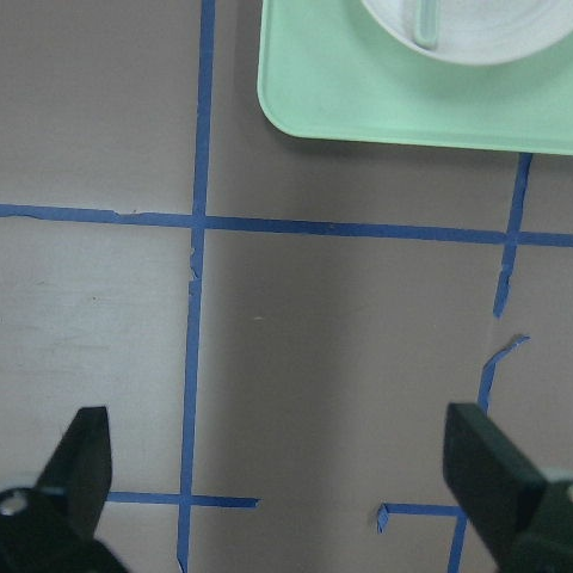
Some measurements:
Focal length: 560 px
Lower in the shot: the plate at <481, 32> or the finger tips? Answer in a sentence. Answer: In the shot, the finger tips appear lower than the plate at <481, 32>.
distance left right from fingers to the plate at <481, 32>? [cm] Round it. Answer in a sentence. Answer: The lateral shift required before the jaws line up with the plate at <481, 32> is 15 centimetres to the right.
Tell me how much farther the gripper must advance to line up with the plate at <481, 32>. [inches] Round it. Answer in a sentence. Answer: Depth-wise, along the approach, the plate at <481, 32> lies in front of the fingers by 11 inches.
